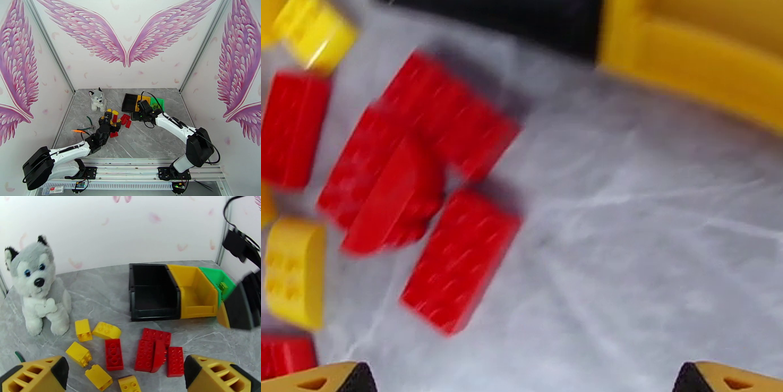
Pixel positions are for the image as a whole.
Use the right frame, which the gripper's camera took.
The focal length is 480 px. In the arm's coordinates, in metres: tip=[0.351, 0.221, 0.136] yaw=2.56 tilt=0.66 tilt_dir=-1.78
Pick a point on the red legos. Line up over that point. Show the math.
Red legos: pixel (417, 168)
Spot straight below the gripper: (600, 295)
Error right in the picture ≈ -0.075 m
Error up in the picture ≈ 0.058 m
Picture right, in the arm's axes = (cos(yaw), sin(yaw)) = (cos(2.56), sin(2.56)) = (-0.836, 0.549)
Picture up, in the arm's axes = (-sin(yaw), cos(yaw)) = (-0.549, -0.836)
Move = error right × picture right + error up × picture up = -0.075 × (-0.836, 0.549) + 0.058 × (-0.549, -0.836) = (0.031, -0.090) m
Target = tip + move = (0.351, 0.221) + (0.031, -0.090) = (0.382, 0.131) m
Length of the move = √(0.031² + (-0.090)²) = 0.095 m
Lined up before moving (within 0.02 m)? 0.095 ≥ 0.02, so no
